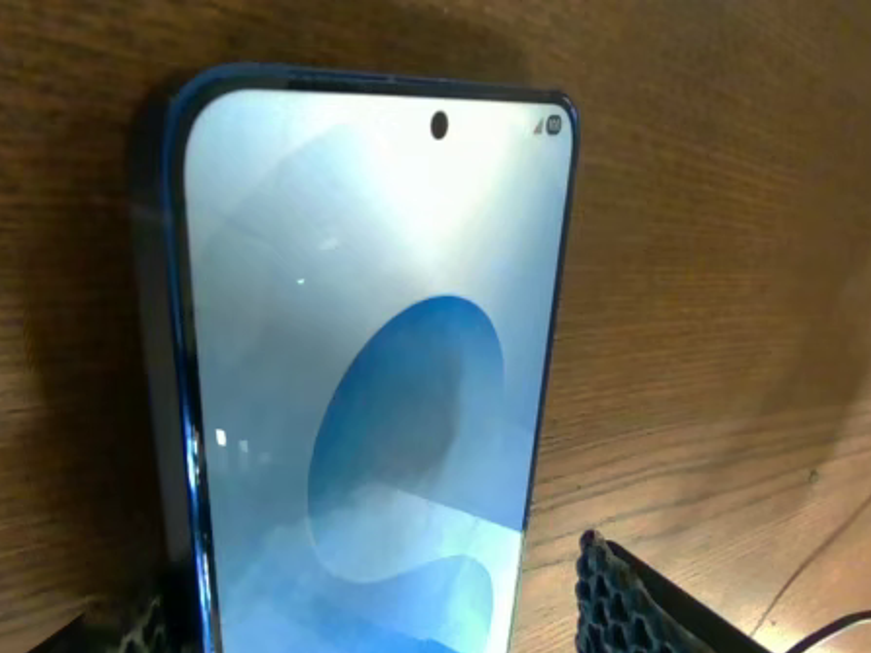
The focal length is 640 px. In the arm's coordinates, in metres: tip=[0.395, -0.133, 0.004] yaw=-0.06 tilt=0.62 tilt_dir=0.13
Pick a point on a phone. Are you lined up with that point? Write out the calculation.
Phone: at (357, 293)
Spot straight below the gripper: (380, 563)
Error right in the image: about -0.005 m
Error up in the image: about 0.044 m
Image right, in the arm's axes = (cos(yaw), sin(yaw)) = (cos(-0.06), sin(-0.06)) = (0.998, -0.060)
Image up, in the arm's axes = (-sin(yaw), cos(yaw)) = (0.060, 0.998)
Move = error right * image right + error up * image up = -0.005 * (0.998, -0.060) + 0.044 * (0.060, 0.998) = (-0.002, 0.044) m
New position = tip + move = (0.395, -0.133) + (-0.002, 0.044) = (0.393, -0.089) m
Distance to move = sqrt((-0.002)^2 + 0.044^2) = 0.044 m
Lined up (within 0.02 m)? 0.044 >= 0.02, so no
